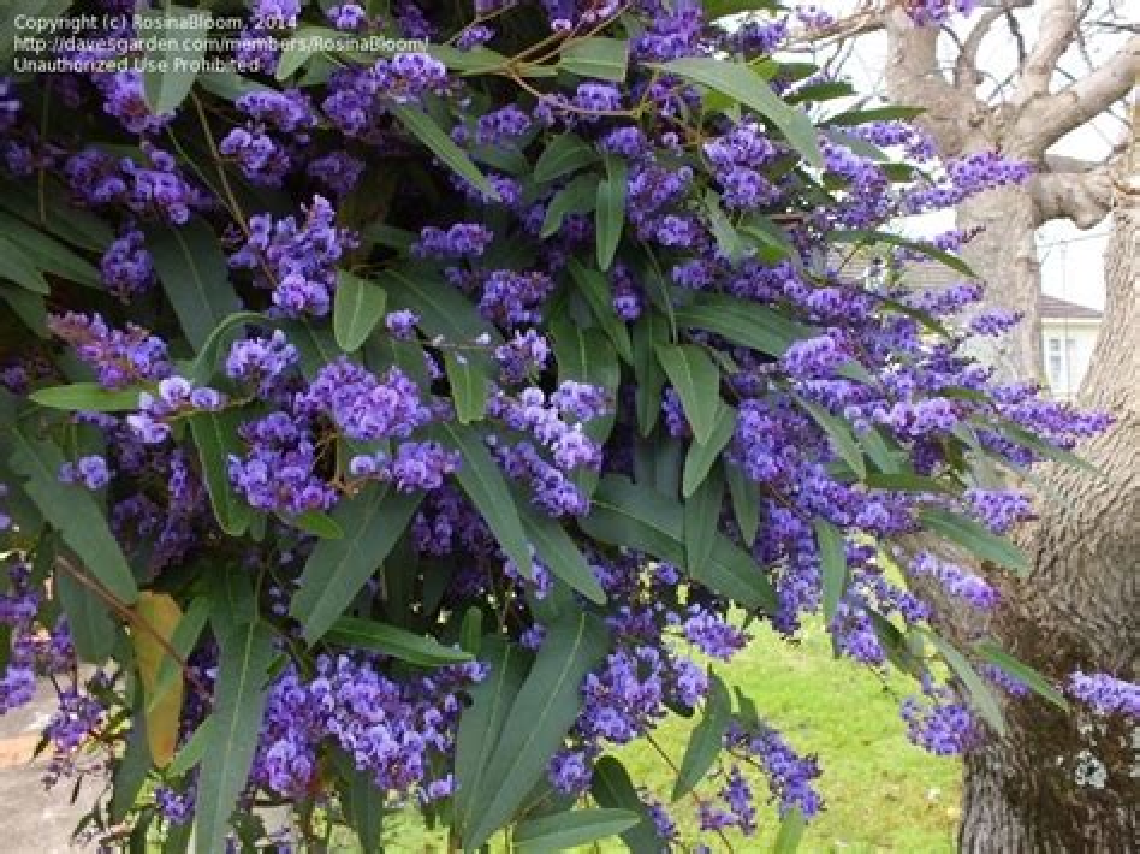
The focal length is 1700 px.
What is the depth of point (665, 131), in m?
0.943
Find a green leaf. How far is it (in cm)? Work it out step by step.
Position in the image: (667, 540)
Edge pixels: (595, 496), (775, 600)
Apparent size = √((775 − 595)² + (600 − 496)²) = 208 px
Actual size ≈ 10.5 cm
Distance from the camera = focal length × actual size ÷ apparent size = 1700 × 10.5 ÷ 208 = 85.8 cm
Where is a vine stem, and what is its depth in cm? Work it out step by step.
Position in the image: (131, 619)
Edge pixels: (58, 556), (208, 689)
Apparent size = √((208 − 58)² + (689 − 556)²) = 200 px
Actual size ≈ 9.3 cm
Distance from the camera = focal length × actual size ÷ apparent size = 1700 × 9.3 ÷ 200 = 79.1 cm
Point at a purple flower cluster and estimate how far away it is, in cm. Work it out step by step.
Position in the image: (361, 725)
Edge pixels: (263, 734), (458, 718)
Apparent size = √((458 − 263)² + (734 − 718)²) = 196 px
Actual size ≈ 8.8 cm
Distance from the camera = focal length × actual size ÷ apparent size = 1700 × 8.8 ÷ 196 = 76.3 cm
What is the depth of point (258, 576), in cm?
84.3
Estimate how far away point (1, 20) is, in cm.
77.6
